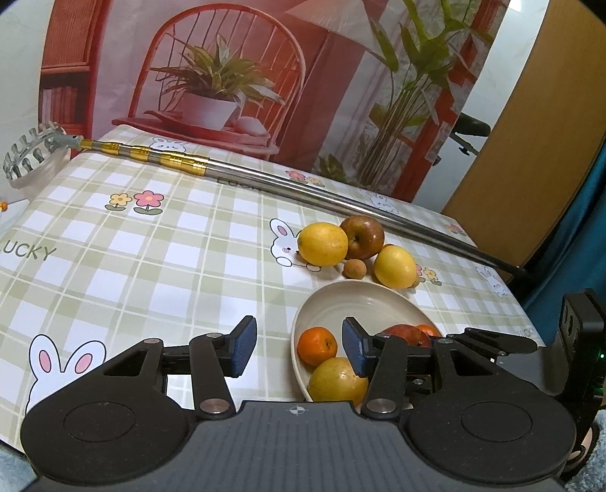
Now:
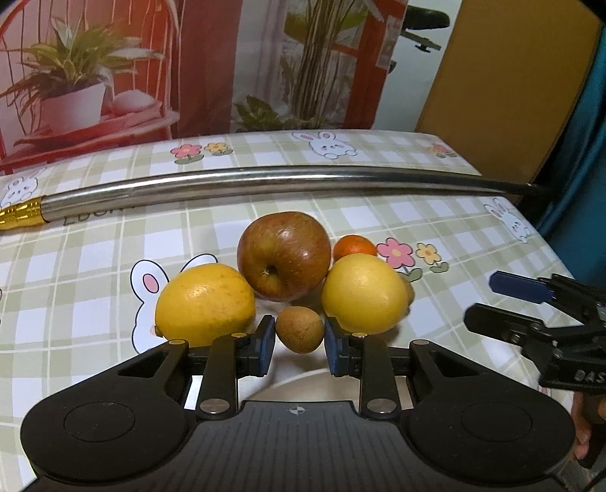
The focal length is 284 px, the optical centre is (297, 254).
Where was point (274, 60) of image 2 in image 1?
[355, 135]
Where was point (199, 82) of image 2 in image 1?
[301, 132]
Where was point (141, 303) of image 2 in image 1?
[276, 237]
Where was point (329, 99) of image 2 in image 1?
[384, 174]
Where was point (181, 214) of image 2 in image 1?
[298, 207]
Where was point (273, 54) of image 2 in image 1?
[356, 130]
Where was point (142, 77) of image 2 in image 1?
[264, 112]
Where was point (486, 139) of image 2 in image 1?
[491, 228]
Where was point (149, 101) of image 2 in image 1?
[262, 131]
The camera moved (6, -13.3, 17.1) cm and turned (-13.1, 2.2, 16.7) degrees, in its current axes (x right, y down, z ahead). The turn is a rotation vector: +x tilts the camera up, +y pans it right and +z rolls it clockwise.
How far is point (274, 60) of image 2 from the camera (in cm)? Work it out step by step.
In image 1: (355, 135)
Lens distortion: too large to triangulate
Estimated depth ≈ 48.6 cm
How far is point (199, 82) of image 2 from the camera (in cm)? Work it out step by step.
In image 1: (301, 132)
Lens distortion: too large to triangulate
Estimated depth ≈ 46.4 cm
